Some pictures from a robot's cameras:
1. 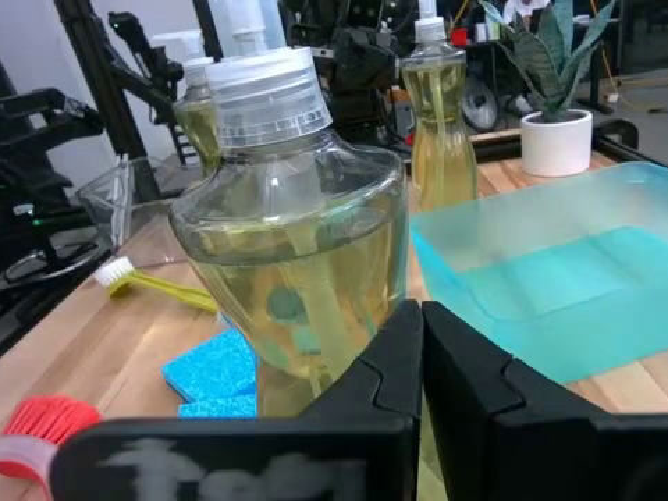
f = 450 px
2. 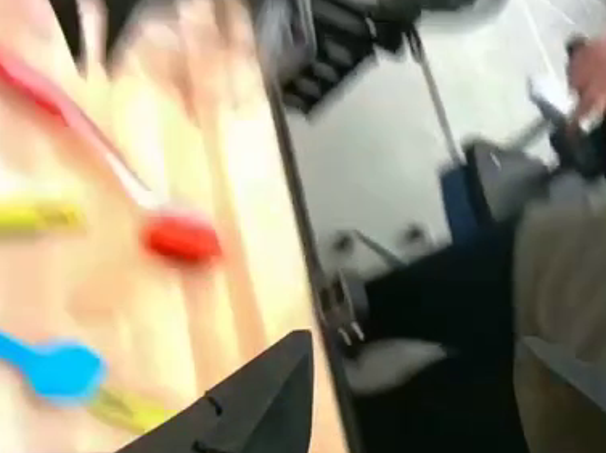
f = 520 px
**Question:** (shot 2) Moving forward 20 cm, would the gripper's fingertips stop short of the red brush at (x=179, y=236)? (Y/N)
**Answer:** Y.

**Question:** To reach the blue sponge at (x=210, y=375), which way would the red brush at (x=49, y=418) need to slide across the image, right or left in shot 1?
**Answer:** Right.

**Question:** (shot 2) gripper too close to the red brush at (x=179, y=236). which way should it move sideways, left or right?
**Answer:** Right.

